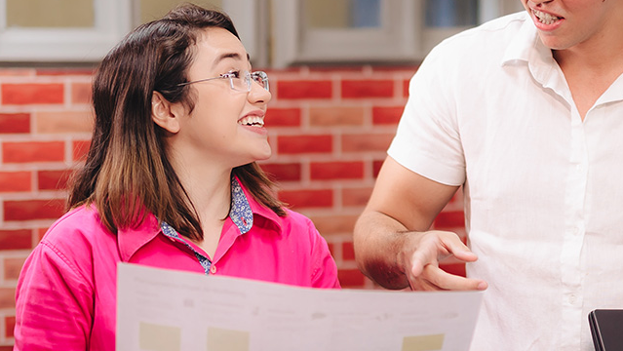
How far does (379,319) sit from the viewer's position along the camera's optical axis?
3.98 feet

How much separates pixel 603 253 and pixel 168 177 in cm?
67

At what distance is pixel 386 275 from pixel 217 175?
30cm

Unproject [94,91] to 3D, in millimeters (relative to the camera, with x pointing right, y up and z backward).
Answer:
(-346, 134, -1595)

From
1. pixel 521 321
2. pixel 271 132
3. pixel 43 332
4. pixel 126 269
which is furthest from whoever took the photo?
pixel 271 132

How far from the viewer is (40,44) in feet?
9.13

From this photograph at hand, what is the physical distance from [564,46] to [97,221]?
757 mm

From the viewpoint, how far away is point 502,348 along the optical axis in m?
1.63

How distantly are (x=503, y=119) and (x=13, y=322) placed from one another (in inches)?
67.2

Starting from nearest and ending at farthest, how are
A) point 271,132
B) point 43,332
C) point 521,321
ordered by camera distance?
1. point 43,332
2. point 521,321
3. point 271,132

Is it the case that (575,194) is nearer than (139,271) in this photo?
No

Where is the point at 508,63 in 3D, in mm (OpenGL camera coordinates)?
(316, 181, -1662)

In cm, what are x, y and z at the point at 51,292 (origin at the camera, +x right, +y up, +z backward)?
(-36, -16, -138)

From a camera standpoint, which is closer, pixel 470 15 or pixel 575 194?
pixel 575 194

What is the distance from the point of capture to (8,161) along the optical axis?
273 centimetres

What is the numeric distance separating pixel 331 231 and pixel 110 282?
70.5 inches

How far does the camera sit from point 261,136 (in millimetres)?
1544

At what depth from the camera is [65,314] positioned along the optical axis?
1.38 meters

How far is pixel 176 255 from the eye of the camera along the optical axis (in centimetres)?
150

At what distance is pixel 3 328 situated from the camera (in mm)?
2754

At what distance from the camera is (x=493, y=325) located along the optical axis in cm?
164

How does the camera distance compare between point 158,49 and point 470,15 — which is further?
point 470,15

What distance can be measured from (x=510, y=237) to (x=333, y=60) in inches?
63.2
